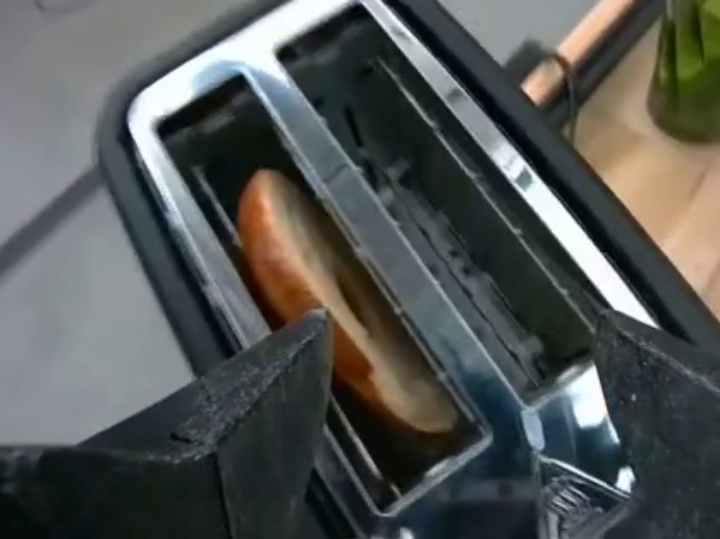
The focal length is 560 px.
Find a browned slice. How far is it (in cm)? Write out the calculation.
Location: (317, 294)
Edge pixels: (245, 186), (416, 432)
Apparent size = sqrt((416 - 245)**2 + (432 - 186)**2) = 300 px
Actual size ~ 8.5 cm
Distance from the camera = focal length * actual size / apparent size = 560 * 8.5 / 300 = 15.9 cm
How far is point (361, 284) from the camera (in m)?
0.155
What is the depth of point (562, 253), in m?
0.151
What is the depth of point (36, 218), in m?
1.416
